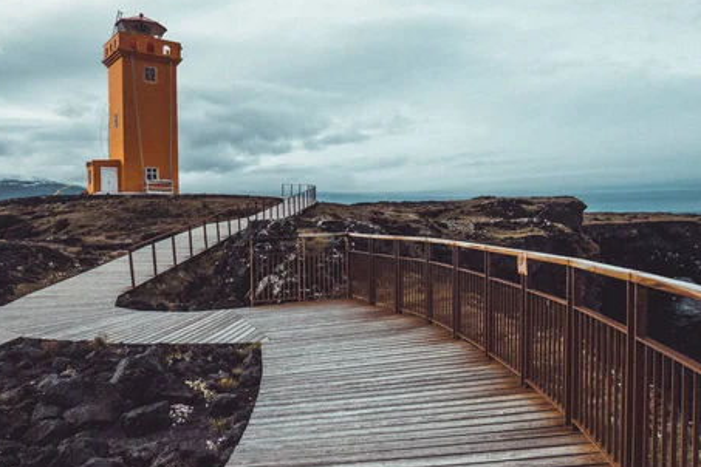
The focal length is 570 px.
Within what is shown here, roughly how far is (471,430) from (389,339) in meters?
3.26

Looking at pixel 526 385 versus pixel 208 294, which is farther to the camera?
pixel 208 294

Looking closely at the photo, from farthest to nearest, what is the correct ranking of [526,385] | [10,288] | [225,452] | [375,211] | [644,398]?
[375,211], [10,288], [526,385], [225,452], [644,398]

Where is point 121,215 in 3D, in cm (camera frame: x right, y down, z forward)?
(-1205, -92, 3047)

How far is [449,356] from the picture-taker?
6.42 metres

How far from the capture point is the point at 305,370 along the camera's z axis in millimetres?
6332

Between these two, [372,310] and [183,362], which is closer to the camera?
[183,362]

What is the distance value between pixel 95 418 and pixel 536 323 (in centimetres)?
410

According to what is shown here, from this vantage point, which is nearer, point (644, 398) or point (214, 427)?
point (644, 398)

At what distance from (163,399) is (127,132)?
41.1 m

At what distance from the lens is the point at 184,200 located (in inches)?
1409

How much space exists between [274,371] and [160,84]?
140 ft

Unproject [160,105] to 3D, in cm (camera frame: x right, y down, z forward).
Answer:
(-1452, -974, 4420)

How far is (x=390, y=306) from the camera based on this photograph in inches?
389

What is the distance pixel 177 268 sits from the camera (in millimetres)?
16925

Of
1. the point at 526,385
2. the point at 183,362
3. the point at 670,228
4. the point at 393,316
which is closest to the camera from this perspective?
the point at 526,385

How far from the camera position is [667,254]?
4307cm

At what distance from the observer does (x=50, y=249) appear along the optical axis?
18852 mm

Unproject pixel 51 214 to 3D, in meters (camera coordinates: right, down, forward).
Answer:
(-16.85, -1.08, 32.84)

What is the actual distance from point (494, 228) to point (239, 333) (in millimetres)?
19911

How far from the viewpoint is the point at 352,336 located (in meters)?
7.85

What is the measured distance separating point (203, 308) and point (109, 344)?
257 inches

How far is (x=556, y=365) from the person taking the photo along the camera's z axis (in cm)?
453
